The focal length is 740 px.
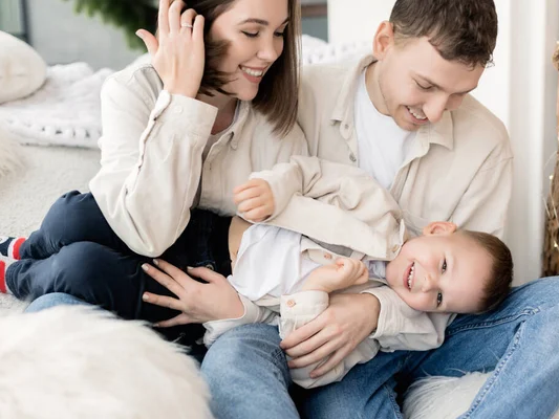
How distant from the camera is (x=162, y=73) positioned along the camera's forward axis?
1292 mm

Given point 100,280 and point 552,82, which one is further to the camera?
point 552,82

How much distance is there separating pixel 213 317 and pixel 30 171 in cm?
76

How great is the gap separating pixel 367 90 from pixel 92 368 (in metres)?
0.89

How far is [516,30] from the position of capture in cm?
187

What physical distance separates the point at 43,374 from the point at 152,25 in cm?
205

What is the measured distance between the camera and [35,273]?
1309mm

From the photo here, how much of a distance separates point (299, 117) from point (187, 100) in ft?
1.16

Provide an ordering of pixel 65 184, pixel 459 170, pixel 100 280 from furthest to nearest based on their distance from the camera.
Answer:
pixel 65 184, pixel 459 170, pixel 100 280

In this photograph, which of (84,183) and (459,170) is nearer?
(459,170)

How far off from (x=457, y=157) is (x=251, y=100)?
424 millimetres

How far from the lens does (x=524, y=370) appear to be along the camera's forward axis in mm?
1159

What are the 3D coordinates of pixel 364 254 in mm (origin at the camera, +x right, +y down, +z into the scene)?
(153, 80, 1335)

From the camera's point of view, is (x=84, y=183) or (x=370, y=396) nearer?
(x=370, y=396)

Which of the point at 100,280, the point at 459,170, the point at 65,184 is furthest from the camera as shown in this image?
the point at 65,184

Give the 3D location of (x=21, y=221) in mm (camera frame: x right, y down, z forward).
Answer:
(-578, 27, 1674)

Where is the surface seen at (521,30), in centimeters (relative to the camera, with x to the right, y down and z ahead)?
(61, -45, 187)

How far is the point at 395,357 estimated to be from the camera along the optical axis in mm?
1381

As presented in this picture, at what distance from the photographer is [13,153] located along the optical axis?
1.77 m

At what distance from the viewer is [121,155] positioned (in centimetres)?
130

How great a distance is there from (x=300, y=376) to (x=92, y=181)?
49 centimetres

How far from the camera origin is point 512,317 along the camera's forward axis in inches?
51.2

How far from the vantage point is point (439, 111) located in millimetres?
1309
